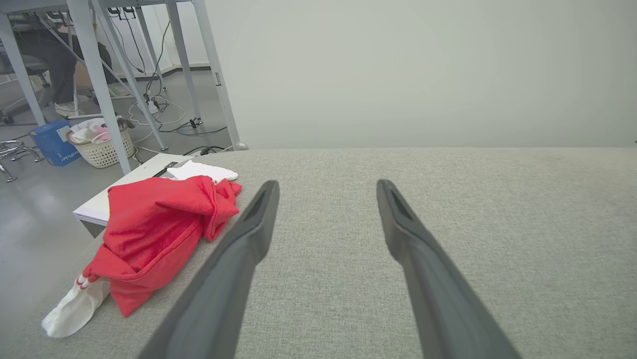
- Which one is deeper in the image, the spot at pixel (77, 233) or the garment located at (155, 229)?
= spot at pixel (77, 233)
- Which one is deeper in the image, the spot at pixel (447, 67) or the spot at pixel (426, 152)?
= spot at pixel (447, 67)
- Which one is deeper in the image, the spot at pixel (182, 262) or the spot at pixel (52, 55)?
= spot at pixel (52, 55)
